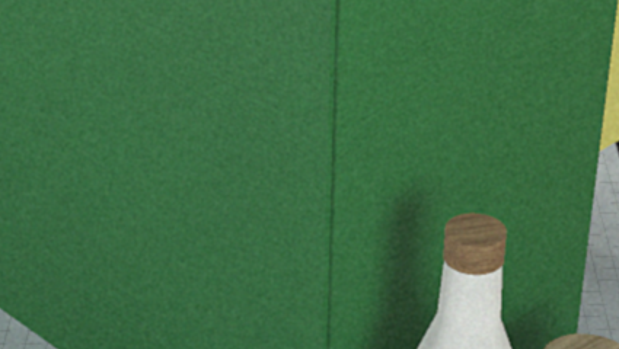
If I'm looking through this camera, how far away is the spot at pixel [431, 185]? [cm]
91cm.
Could you tell me how far apart the spot at pixel [69, 29] and the spot at pixel [529, 336] really are? [cm]
35cm.
What's the 3D distance the spot at pixel [204, 293] to the spot at pixel [85, 247]? [cm]
11cm.
what depth is the spot at pixel [85, 247] at
[cm]
104cm.
What's the z-distance of the spot at pixel [69, 29] from the camera? [cm]
96cm.
The spot at pixel [529, 336]: how much farther than the spot at pixel [261, 127]? [cm]
20cm.
What's the camera depth reading for the spot at pixel [204, 293]? [cm]
96cm.
What depth does the camera see the spot at pixel [536, 309] at? [cm]
105cm.
